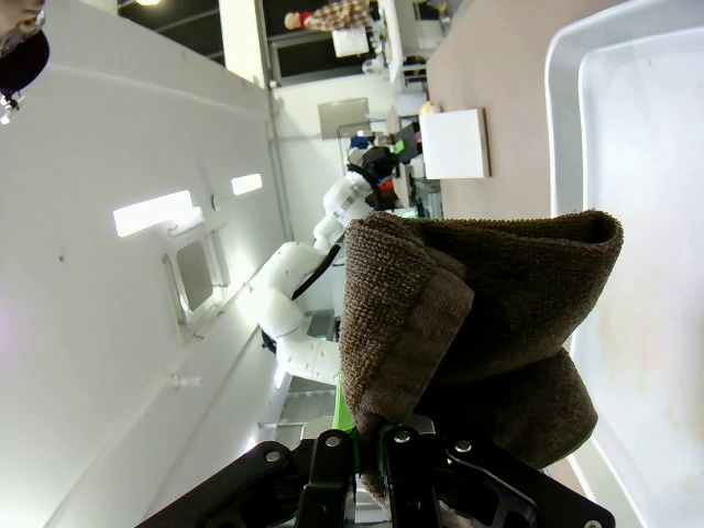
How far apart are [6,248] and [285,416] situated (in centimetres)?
373.7

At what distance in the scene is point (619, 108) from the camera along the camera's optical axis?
0.722 feet

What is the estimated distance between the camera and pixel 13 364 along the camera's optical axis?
1.31 m

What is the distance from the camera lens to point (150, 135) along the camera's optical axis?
2.71m

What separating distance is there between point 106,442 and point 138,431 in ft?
1.06

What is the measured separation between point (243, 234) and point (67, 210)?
273.1cm

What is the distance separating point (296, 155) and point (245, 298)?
259.9 centimetres

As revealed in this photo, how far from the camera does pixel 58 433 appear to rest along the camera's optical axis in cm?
149.9

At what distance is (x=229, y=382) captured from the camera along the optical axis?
11.792ft

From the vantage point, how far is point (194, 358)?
9.927 ft

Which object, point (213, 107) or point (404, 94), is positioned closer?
point (213, 107)

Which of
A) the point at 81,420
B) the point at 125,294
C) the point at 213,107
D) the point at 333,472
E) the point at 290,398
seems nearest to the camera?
the point at 333,472

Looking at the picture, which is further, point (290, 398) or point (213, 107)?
point (290, 398)

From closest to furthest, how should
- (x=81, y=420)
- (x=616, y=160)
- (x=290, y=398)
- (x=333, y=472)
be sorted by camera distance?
(x=333, y=472), (x=616, y=160), (x=81, y=420), (x=290, y=398)

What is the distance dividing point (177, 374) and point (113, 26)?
103.90 inches

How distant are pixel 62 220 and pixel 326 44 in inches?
201.38

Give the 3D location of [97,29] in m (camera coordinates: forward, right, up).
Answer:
(1.943, -1.720, 1.655)

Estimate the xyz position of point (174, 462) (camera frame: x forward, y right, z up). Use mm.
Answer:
(2458, -1272, -1346)

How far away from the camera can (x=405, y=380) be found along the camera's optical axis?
103mm

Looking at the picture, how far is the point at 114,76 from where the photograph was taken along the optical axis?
87.27 inches

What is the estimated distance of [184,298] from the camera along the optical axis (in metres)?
3.00

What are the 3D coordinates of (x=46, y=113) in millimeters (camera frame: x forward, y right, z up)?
(1593, -1655, 870)
